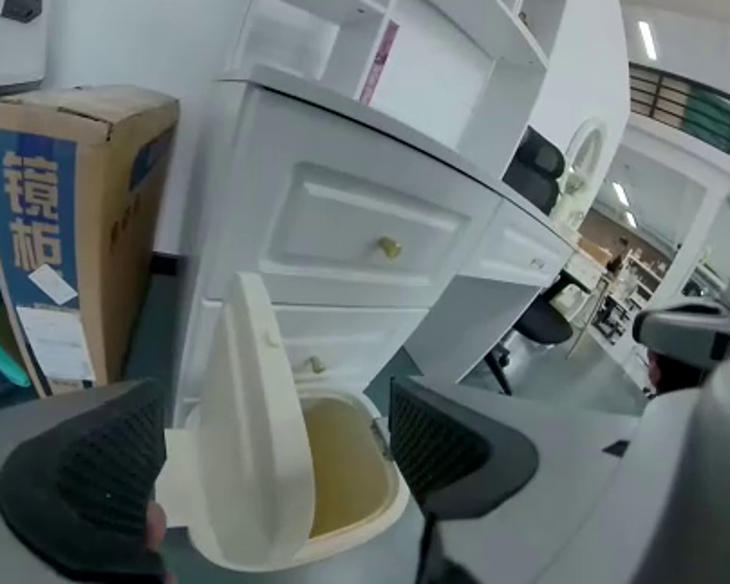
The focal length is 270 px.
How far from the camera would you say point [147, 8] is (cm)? around 33 cm
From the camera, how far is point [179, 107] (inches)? around 22 in
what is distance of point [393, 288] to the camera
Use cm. around 41 cm
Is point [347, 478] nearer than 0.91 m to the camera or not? yes
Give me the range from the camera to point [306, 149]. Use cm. around 21 cm
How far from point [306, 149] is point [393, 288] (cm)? around 25 cm
